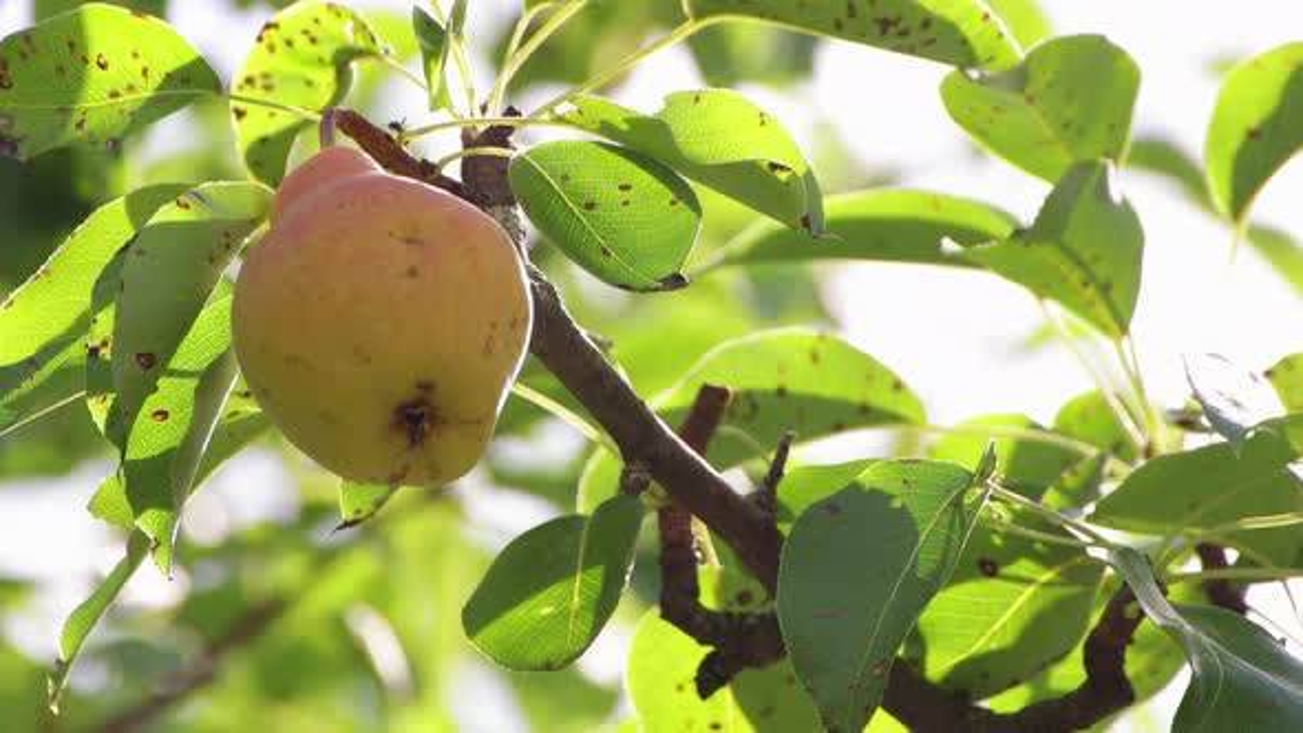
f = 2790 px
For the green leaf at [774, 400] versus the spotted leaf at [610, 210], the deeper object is the green leaf.
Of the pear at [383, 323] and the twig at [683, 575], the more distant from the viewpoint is the twig.
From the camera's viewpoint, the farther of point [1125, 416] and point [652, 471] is point [1125, 416].
